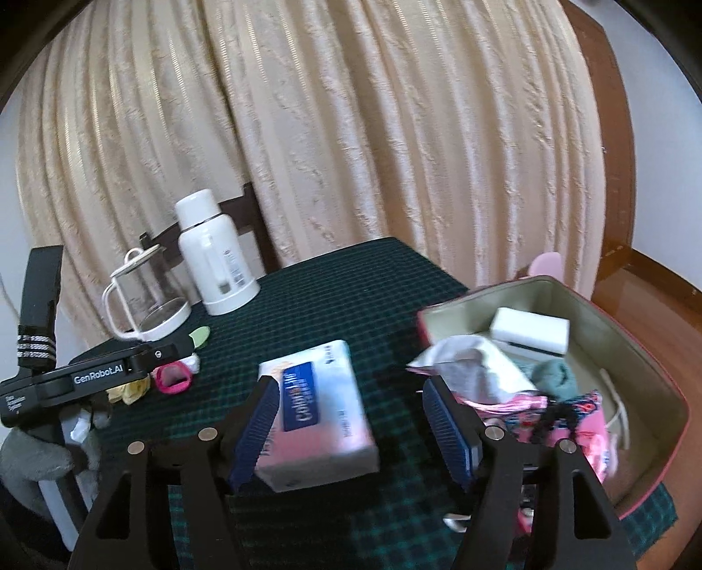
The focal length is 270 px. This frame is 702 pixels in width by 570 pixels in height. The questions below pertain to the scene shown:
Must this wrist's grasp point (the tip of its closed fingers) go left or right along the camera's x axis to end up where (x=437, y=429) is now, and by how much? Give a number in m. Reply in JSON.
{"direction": "right", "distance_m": 0.030}

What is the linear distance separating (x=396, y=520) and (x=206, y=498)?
0.532ft

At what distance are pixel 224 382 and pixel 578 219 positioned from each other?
136.8 cm

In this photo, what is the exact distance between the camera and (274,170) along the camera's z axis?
60.2cm

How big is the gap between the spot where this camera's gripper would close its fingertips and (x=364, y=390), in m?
0.146

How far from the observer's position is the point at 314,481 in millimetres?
179

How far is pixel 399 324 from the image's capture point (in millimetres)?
344

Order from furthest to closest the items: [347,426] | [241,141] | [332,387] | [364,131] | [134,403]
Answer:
[364,131], [241,141], [134,403], [332,387], [347,426]

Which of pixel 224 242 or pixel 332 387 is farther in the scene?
pixel 224 242

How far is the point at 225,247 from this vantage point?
1.506 feet

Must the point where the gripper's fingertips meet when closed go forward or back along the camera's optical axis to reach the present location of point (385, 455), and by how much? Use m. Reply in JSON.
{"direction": "forward", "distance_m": 0.070}

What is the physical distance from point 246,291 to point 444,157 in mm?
633

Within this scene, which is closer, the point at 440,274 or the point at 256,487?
the point at 256,487

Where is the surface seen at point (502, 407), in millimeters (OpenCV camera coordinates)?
(106, 71, 162)

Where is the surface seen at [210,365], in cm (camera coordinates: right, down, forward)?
(-21.2, 8.6, 36.0)

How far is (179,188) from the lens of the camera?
23.91 inches

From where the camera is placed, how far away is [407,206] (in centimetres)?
68.8

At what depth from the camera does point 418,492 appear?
0.165m

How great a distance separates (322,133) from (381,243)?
350 millimetres

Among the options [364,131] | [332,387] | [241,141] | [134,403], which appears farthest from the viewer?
[364,131]

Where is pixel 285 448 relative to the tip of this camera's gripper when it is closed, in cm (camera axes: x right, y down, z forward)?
(-4.8, 6.2, 4.0)

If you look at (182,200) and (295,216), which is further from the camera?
(295,216)

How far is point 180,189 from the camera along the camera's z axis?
611mm

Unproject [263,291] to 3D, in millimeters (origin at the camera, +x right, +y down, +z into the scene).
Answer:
(-186, -35, 544)

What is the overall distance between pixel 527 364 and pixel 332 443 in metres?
0.165

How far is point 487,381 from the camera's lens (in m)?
0.149

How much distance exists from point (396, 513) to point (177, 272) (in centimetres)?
85.7
